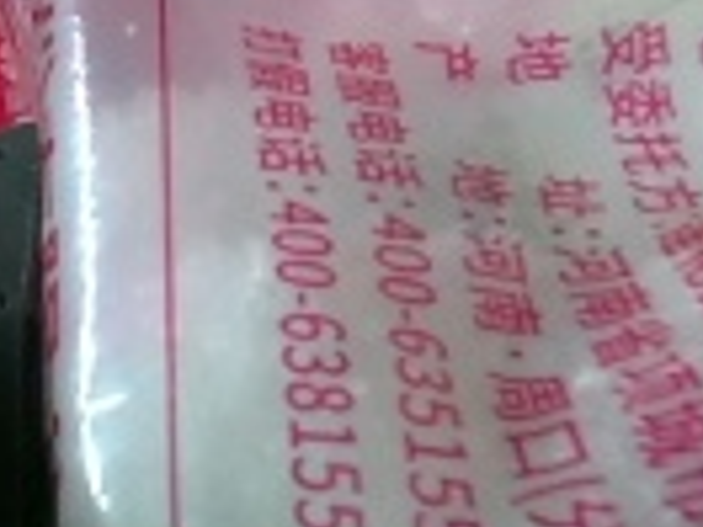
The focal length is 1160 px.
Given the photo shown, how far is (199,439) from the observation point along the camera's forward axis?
7.8 centimetres

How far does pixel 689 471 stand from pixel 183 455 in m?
0.037

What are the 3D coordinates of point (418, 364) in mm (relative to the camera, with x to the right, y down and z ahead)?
(4, 7, 87)

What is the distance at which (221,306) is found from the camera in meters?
0.085

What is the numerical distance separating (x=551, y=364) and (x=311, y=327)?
0.065 feet

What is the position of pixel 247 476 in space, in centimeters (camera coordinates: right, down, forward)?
(-0.7, 1.4, 7.7)

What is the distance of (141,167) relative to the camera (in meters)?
0.091

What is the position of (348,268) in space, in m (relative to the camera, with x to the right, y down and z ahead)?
(-0.001, 0.000, 0.090)

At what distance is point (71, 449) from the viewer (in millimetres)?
78

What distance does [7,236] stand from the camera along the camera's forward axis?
0.095 m

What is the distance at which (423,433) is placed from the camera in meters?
0.083

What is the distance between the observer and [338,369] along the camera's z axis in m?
0.084

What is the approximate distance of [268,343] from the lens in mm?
83

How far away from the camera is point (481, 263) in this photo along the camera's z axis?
0.322 ft

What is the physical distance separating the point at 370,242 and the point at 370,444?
0.019 metres
